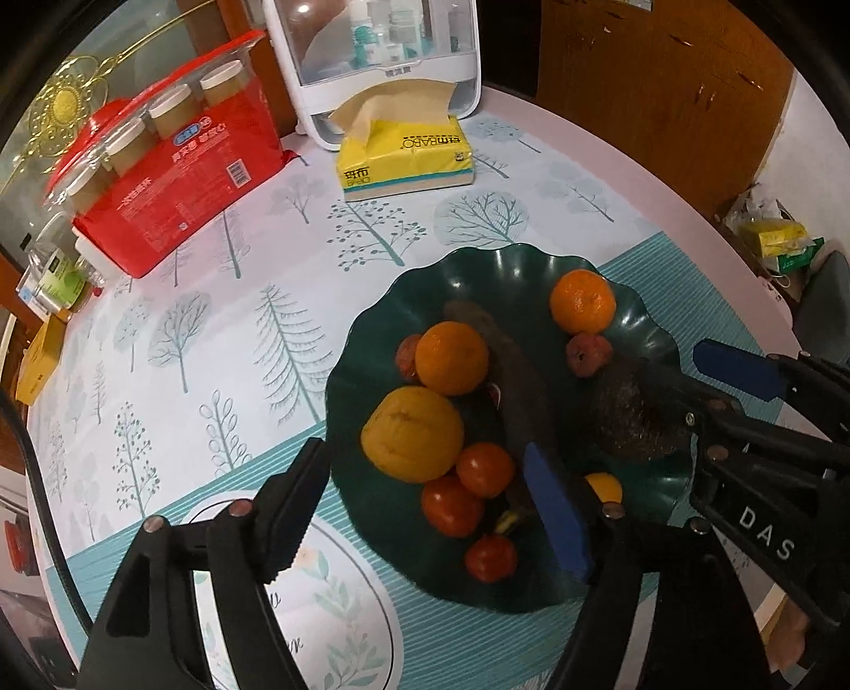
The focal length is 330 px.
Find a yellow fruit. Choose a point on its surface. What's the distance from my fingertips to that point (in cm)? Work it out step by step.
Where the fingertips would meet: pixel (422, 444), depth ~ 13.1 cm
Yellow fruit: pixel (411, 437), depth ~ 14.8 cm
Ahead = object depth - fingertip depth = 14.8 - 13.1 = 1.7 cm
Right of the fingertips ~ -0.5 cm
Down from the fingertips ~ 0.1 cm
Total distance = sqrt(ahead**2 + right**2 + down**2) = sqrt(1.7**2 + (-0.5)**2 + 0.1**2) = 1.8 cm
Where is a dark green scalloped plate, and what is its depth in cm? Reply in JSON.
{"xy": [511, 281], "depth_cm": 22.6}
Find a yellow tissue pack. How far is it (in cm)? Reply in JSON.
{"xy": [402, 145], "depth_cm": 26.1}
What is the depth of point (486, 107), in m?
0.400
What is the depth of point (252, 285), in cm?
27.4
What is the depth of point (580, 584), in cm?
13.2
